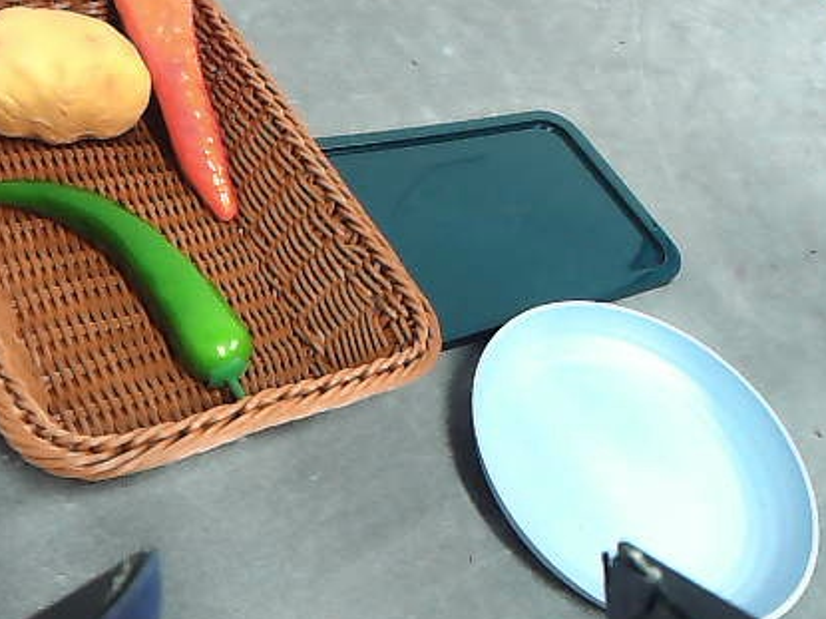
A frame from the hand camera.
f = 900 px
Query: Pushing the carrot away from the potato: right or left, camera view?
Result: right
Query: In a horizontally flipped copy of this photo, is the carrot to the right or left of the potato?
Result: left
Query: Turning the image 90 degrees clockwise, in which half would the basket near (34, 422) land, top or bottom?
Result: top
